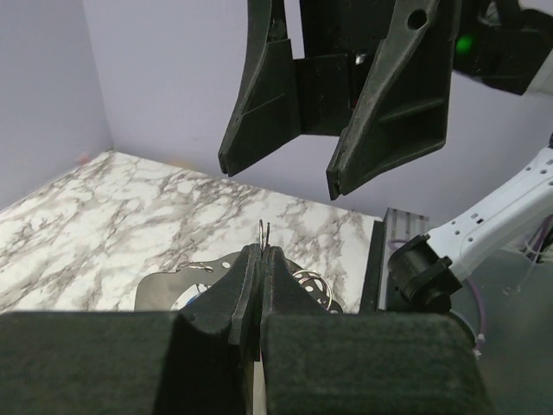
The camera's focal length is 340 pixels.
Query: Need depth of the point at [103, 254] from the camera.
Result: 595 mm
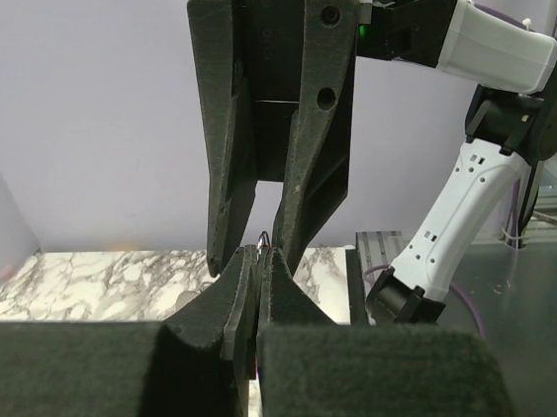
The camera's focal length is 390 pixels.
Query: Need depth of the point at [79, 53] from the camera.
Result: 672 mm
